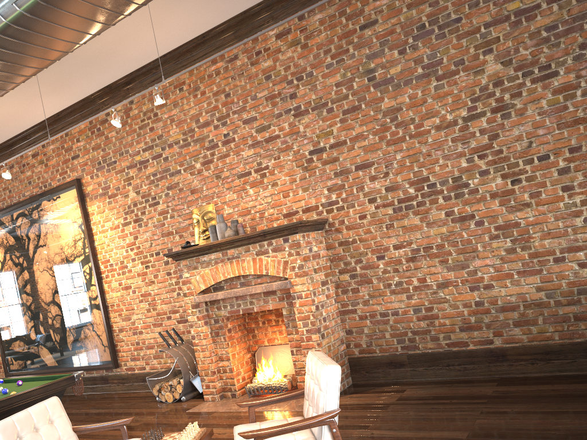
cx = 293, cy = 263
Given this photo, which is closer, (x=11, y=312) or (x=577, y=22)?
(x=577, y=22)

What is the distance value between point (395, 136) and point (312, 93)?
3.62 feet

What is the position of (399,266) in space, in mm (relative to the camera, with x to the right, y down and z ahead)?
(1115, 35, 5358)

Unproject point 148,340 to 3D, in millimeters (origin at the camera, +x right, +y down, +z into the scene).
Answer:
(-2136, 1140, 7502)

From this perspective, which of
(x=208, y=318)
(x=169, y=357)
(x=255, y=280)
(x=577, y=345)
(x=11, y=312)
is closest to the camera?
(x=577, y=345)

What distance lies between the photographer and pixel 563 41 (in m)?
4.36

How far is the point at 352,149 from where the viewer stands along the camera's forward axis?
5.48 meters

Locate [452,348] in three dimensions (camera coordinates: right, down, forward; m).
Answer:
(1.61, 0.87, 5.17)

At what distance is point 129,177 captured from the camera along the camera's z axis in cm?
732

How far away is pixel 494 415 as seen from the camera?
4.03 m

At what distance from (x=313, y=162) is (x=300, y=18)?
1.59 m

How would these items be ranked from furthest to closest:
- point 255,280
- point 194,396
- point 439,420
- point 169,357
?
point 169,357 → point 194,396 → point 255,280 → point 439,420

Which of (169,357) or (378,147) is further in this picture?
(169,357)

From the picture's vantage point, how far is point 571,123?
4.40 meters

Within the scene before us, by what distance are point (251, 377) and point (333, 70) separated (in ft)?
12.4

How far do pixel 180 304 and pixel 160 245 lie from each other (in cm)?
88

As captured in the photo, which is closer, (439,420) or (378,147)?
(439,420)

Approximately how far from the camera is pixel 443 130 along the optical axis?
4.97m

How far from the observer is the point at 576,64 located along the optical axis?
14.2ft

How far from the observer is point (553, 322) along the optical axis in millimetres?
4653

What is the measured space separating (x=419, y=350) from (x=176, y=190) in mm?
3799

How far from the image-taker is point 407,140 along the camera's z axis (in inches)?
203

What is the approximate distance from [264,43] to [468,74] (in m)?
2.40
